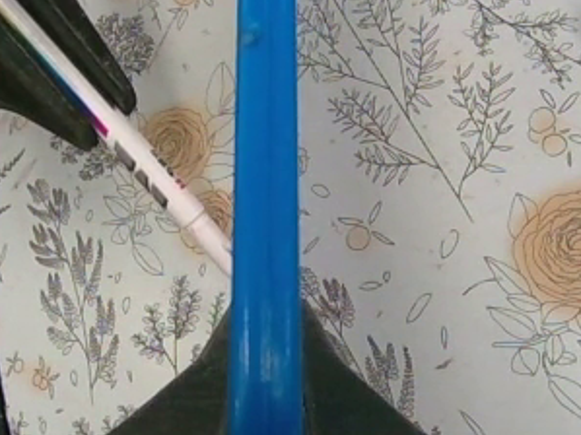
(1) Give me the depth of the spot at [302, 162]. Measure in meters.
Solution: Around 0.300 meters.
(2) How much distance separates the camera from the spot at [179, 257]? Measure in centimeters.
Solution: Roughly 30.9 centimeters from the viewpoint.
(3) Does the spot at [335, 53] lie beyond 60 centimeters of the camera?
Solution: no
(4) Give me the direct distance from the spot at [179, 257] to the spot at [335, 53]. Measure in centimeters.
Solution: It's about 10.4 centimeters.
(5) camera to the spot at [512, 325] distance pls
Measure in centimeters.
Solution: About 25.0 centimeters.
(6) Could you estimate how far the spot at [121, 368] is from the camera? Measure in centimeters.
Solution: Its depth is about 30.4 centimeters.
